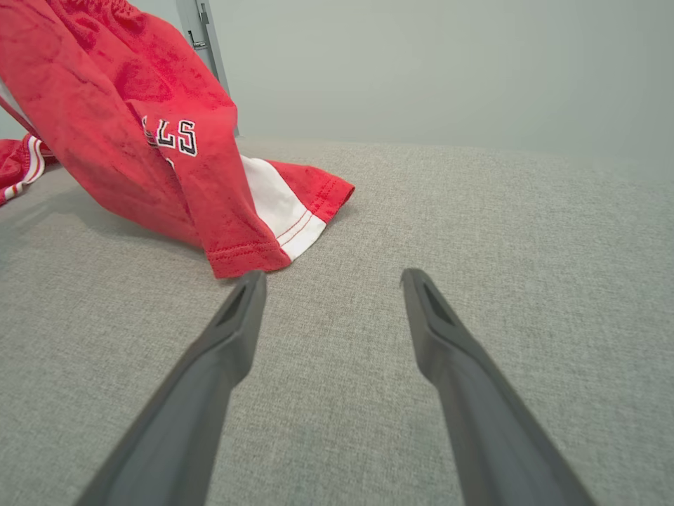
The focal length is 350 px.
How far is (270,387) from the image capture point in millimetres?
153

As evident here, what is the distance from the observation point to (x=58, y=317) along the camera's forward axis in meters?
0.19

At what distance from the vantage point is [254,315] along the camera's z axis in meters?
0.09

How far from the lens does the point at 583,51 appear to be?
1.730 ft

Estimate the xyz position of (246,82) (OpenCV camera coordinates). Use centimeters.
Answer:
(-18.4, -34.7, 69.1)

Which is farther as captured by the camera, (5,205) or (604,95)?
(604,95)

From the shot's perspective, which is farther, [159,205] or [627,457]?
[159,205]

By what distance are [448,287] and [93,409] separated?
185mm

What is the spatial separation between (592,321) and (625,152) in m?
0.60

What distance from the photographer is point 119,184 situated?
0.21 metres

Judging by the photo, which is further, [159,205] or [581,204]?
[581,204]

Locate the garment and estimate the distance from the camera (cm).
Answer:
[112, 119], 19.7 cm

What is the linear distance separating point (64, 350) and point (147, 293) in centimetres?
5.0

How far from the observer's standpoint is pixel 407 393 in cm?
14.8

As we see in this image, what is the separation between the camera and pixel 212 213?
7.53 inches

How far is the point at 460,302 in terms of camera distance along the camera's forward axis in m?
0.18

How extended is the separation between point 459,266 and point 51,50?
0.27m

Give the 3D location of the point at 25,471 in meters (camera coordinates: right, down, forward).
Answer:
(-0.135, 0.095, 0.137)
